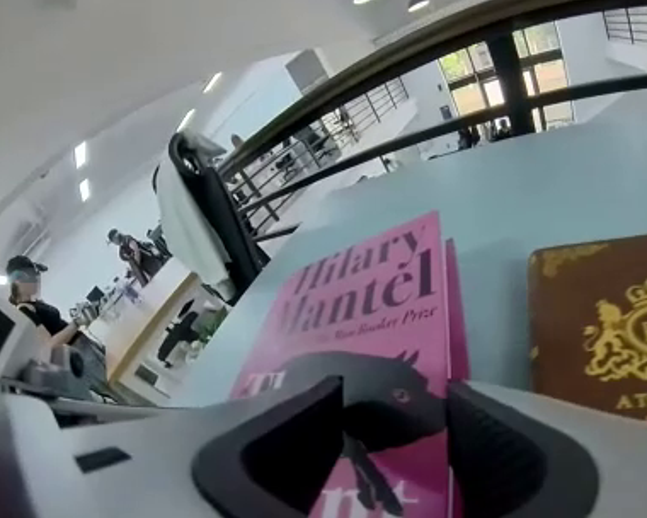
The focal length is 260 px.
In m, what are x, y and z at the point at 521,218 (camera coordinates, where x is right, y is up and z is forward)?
(0.236, 0.049, 0.245)

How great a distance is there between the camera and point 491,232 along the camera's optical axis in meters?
0.265

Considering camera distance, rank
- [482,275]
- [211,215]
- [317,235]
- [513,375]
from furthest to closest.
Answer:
[211,215], [317,235], [482,275], [513,375]

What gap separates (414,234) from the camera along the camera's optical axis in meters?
0.144

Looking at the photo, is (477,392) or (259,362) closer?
(477,392)

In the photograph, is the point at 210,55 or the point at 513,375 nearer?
the point at 513,375

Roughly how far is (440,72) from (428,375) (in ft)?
24.113

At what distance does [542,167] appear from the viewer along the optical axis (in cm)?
28.0

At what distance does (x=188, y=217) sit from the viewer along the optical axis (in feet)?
2.581

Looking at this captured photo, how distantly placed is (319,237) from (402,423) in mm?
471

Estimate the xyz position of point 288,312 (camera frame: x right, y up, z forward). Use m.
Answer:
(-0.025, -0.037, 0.179)

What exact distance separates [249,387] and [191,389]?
350 mm

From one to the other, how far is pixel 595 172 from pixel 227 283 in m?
0.986

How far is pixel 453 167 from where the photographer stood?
17.23 inches

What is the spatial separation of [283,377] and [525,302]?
20.7 centimetres

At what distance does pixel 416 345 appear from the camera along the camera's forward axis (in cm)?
10.7

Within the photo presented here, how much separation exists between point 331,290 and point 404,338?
63 mm

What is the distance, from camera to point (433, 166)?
0.496 metres

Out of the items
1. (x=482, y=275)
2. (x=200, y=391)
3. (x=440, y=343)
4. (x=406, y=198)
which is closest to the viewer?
(x=440, y=343)

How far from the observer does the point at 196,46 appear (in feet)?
8.484

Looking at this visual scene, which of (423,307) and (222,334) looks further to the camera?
(222,334)

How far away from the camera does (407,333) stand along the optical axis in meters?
0.113

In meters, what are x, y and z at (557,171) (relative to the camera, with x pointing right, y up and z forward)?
(0.327, 0.129, 0.255)
